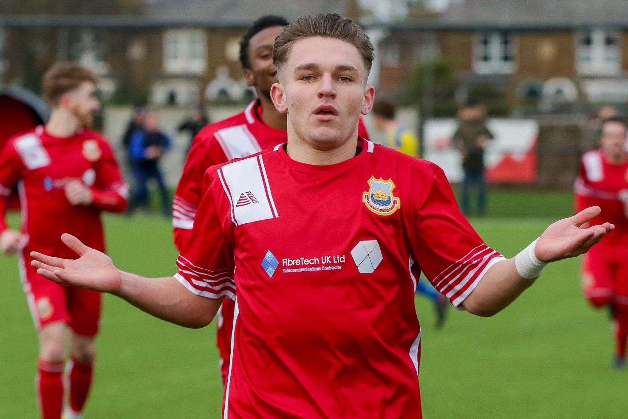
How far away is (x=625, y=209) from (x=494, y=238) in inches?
721

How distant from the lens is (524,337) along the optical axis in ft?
70.3

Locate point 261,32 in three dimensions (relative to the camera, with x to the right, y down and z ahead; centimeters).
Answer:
(-25, -84, 1098)

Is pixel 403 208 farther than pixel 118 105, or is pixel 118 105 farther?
pixel 118 105

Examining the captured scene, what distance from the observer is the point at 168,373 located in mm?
17928

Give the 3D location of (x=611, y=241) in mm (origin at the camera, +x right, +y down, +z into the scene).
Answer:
(2420, 260, 18853)

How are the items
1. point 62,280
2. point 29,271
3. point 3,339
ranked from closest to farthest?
point 62,280
point 29,271
point 3,339

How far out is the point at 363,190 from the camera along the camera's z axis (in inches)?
267

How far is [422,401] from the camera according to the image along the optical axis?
52.4ft

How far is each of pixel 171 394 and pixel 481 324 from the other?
725 cm

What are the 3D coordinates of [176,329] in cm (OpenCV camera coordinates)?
(-134, 117, 2246)

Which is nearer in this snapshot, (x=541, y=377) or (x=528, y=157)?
(x=541, y=377)

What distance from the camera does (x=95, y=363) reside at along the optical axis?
18722 mm

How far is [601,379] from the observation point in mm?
17676

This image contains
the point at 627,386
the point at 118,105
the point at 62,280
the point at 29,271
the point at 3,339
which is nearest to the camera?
the point at 62,280

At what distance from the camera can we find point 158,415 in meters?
15.1

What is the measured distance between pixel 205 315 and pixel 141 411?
8255 mm

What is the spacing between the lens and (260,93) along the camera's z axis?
36.0 ft

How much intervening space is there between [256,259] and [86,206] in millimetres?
7301

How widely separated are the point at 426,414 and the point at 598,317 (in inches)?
362

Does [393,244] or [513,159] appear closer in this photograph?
[393,244]

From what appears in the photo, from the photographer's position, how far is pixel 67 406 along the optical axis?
13505mm

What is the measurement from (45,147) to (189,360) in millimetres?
5402
